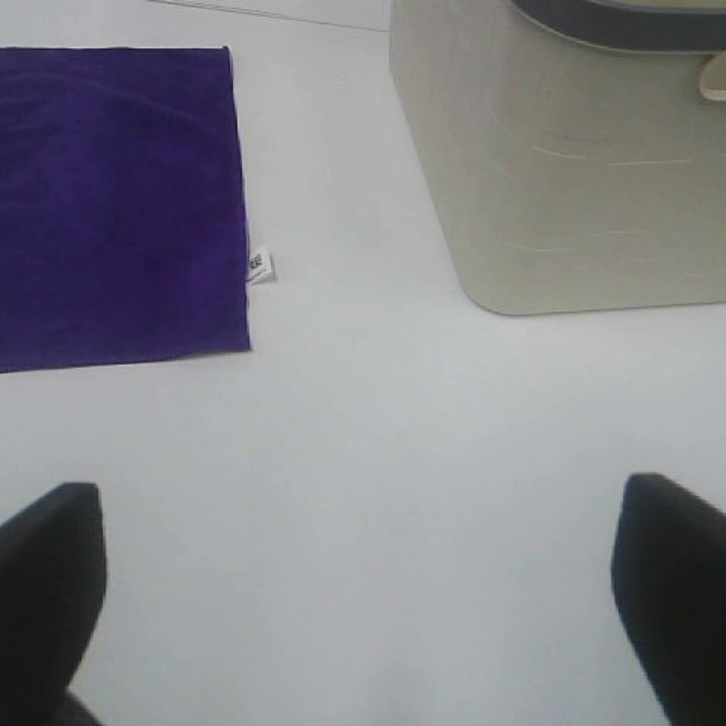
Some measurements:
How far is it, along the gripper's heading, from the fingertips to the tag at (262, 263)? 362 mm in the pointing direction.
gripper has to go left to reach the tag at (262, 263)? Yes
